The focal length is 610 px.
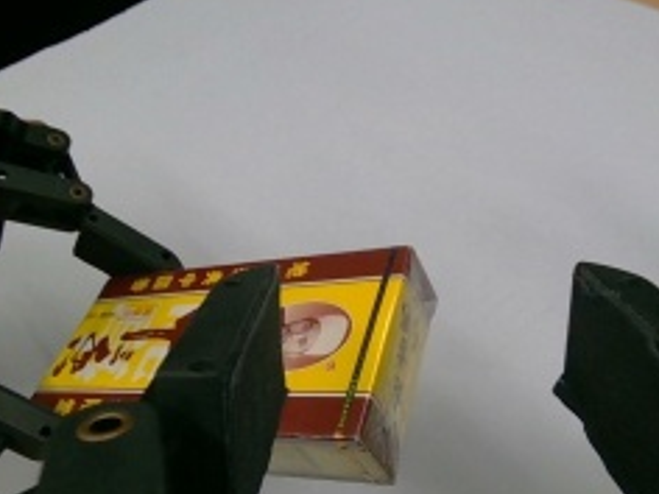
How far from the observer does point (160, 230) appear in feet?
1.196

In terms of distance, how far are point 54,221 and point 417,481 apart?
0.168 meters

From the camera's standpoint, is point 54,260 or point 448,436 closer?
point 448,436

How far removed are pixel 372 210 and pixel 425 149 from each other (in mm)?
58

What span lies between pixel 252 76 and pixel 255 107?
37mm

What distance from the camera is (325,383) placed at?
0.143m

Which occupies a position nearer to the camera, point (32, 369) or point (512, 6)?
point (32, 369)

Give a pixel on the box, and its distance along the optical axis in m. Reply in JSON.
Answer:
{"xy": [328, 336], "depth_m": 0.154}

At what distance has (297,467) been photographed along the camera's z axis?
0.145 m

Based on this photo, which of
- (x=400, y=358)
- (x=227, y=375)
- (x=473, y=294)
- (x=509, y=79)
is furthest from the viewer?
(x=509, y=79)

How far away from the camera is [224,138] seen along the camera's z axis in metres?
0.410

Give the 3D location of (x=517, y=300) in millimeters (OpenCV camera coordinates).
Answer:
(92, 26, 288)

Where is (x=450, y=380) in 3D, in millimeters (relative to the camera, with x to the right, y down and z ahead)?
(55, 60, 267)

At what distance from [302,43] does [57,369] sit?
1.118 ft

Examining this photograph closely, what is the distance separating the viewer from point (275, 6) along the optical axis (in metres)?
0.513

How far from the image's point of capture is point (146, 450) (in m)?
0.062

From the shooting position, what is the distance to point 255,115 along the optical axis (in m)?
0.421

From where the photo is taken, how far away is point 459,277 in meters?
0.302
